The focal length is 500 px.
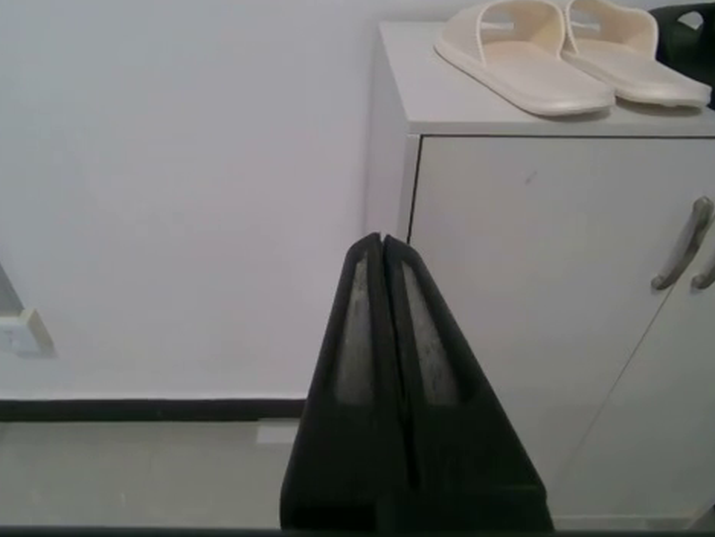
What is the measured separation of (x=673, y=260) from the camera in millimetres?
370

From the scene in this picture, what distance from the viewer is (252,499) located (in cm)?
76.9

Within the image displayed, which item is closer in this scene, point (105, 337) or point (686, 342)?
point (686, 342)

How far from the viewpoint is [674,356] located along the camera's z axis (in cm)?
45.0

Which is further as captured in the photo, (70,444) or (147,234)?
(70,444)

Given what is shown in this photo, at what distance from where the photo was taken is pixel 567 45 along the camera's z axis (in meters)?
0.358

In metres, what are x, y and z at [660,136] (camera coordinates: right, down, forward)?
(0.187, -0.082, 0.311)

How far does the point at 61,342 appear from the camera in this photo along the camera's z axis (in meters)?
0.726

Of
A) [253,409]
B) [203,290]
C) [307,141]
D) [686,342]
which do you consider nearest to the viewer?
[686,342]

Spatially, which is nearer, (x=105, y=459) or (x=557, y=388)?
(x=557, y=388)

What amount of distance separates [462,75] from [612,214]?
141mm

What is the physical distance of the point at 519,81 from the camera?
0.315 metres

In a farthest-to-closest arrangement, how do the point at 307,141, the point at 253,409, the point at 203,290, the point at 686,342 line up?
the point at 253,409, the point at 203,290, the point at 307,141, the point at 686,342

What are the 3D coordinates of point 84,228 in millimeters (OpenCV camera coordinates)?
(-341, -50, 604)

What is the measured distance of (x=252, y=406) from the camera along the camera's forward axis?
83.1 centimetres

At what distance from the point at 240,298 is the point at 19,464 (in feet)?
1.587

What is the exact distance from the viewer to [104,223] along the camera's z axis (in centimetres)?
60.2

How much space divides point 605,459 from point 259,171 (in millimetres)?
516

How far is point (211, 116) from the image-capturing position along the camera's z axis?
0.532 metres

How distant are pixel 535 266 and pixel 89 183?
1.634 ft

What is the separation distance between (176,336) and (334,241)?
0.960 feet

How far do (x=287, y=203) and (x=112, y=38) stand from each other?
0.248 metres

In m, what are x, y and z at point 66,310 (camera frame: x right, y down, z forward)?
(-0.416, 0.060, 0.687)
